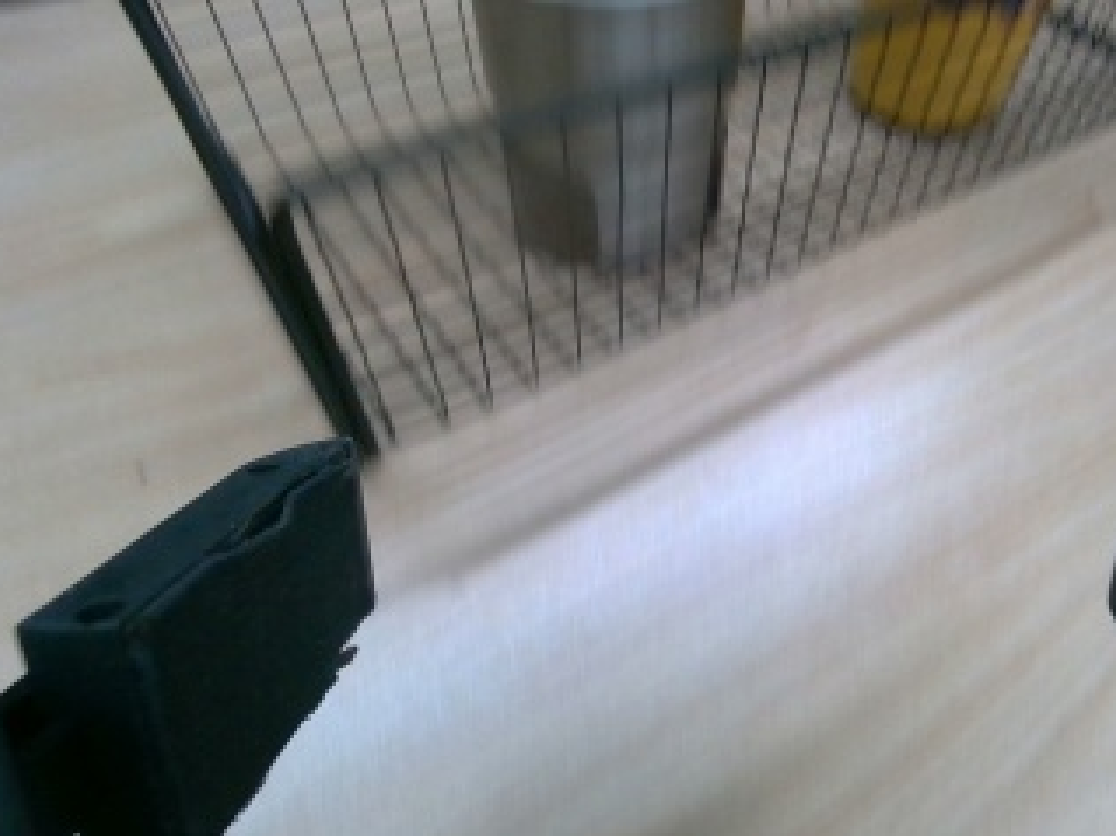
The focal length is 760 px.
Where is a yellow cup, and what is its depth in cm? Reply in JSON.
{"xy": [935, 47], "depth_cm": 26.4}
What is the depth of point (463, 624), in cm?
16.8
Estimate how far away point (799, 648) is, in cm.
16.8
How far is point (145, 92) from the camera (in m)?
0.293
